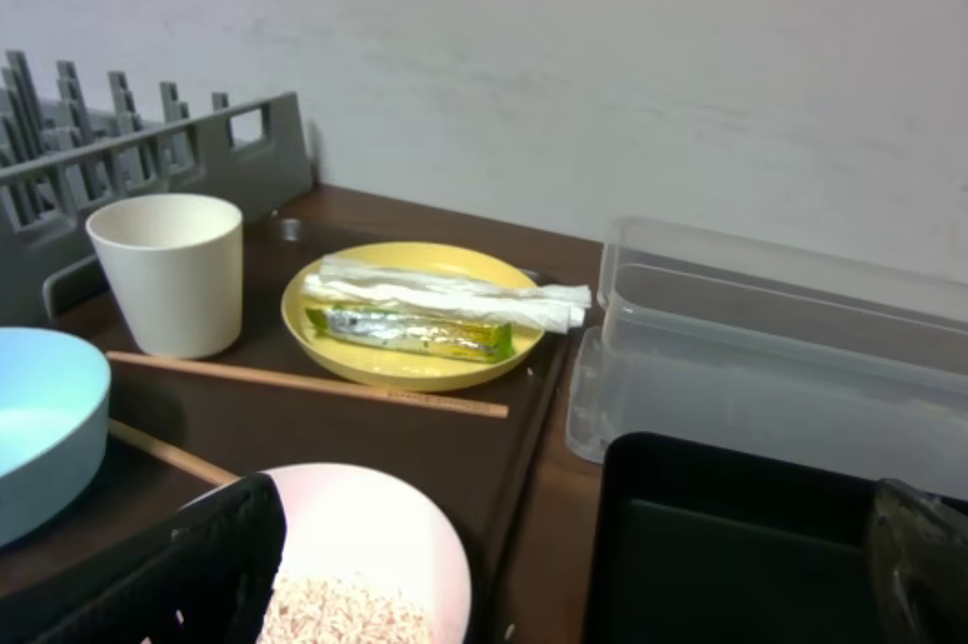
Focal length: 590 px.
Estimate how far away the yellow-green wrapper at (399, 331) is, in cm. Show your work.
True size ≈ 13.3 cm
Opposite edges: (310, 320), (512, 345)
Size in pixels = √((512 − 310)² + (345 − 320)²) = 204 px
Depth = focal length × true size / size in pixels = 590 × 13.3 / 204 = 38.5 cm
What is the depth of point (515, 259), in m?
0.545
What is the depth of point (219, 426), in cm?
31.7
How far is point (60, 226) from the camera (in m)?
0.358
